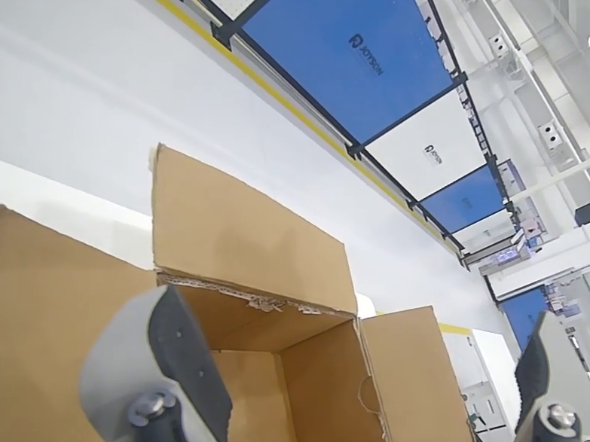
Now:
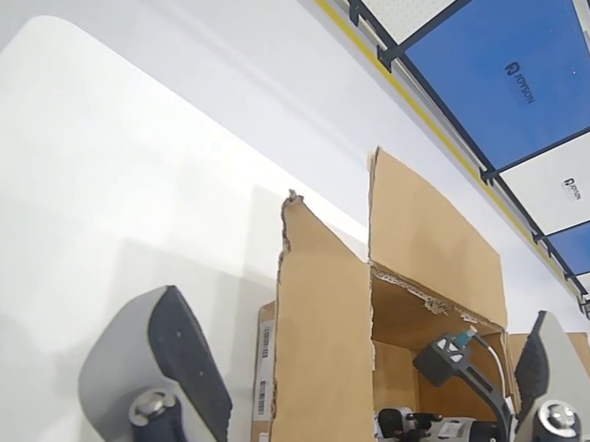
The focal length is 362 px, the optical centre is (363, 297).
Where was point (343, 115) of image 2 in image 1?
[185, 102]
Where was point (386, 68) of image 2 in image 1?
[225, 47]
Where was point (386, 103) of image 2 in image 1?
[233, 85]
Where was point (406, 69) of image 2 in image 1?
[247, 46]
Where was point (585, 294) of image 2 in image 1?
[462, 249]
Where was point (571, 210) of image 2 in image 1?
[436, 174]
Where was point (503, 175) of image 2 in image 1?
[369, 148]
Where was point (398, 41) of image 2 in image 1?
[232, 16]
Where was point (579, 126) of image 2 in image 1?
[430, 94]
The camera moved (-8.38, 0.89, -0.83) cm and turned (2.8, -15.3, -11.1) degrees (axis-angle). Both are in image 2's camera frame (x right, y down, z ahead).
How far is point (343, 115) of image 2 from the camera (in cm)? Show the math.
Same point in image 1: (185, 102)
Lens distortion: too large to triangulate
Depth ~ 177.6 cm
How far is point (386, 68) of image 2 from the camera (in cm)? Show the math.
Same point in image 1: (225, 47)
Lens distortion: too large to triangulate
Depth ~ 224.1 cm
